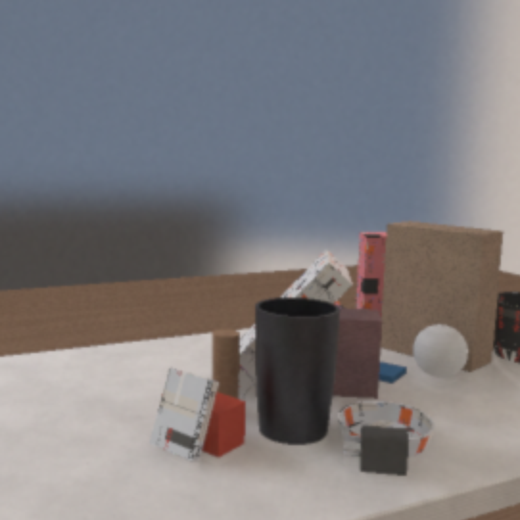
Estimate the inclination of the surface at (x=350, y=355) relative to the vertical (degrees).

0°

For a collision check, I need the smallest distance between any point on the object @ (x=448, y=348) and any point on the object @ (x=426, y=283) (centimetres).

1.2 centimetres

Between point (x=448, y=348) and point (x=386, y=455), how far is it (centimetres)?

26.4 centimetres

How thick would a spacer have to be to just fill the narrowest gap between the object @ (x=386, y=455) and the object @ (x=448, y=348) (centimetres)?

22.7 centimetres

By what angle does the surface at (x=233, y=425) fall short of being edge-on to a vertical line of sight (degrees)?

0°

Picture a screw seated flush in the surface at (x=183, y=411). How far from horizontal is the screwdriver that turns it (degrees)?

22°

